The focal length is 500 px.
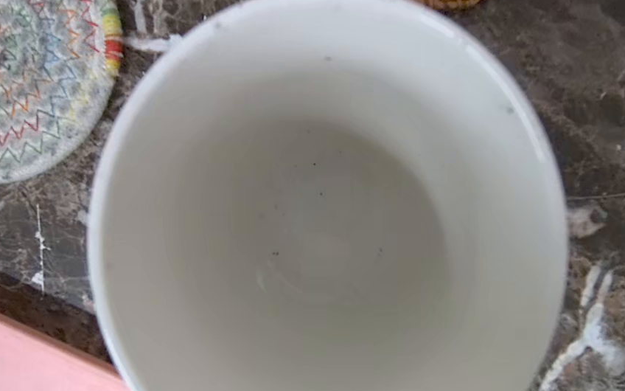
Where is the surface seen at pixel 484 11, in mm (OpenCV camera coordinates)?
(65, -65, 195)

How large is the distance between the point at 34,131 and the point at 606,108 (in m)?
0.221

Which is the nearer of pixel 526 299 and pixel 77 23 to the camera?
pixel 526 299

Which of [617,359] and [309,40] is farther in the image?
[617,359]

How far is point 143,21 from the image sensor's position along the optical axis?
0.201 meters

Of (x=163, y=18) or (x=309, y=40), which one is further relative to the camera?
(x=163, y=18)

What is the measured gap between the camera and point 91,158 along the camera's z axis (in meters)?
0.201

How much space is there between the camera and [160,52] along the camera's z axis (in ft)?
0.658

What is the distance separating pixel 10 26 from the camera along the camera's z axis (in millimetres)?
197

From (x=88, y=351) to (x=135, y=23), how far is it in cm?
12.6

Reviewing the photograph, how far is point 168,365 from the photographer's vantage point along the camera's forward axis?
3.57 inches

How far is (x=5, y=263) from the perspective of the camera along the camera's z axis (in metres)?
0.201

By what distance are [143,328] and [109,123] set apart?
13.2 cm

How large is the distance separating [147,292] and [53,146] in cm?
12.6

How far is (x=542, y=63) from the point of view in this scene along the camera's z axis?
0.194 m

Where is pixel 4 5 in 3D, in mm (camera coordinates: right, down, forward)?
(-122, -69, 197)

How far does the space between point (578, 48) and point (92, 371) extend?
220 millimetres

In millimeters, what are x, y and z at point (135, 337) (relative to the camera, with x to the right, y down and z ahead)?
(-32, 24, 88)

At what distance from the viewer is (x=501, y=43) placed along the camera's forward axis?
0.640ft

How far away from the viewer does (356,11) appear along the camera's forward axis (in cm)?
8.6

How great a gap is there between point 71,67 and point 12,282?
8.6 centimetres
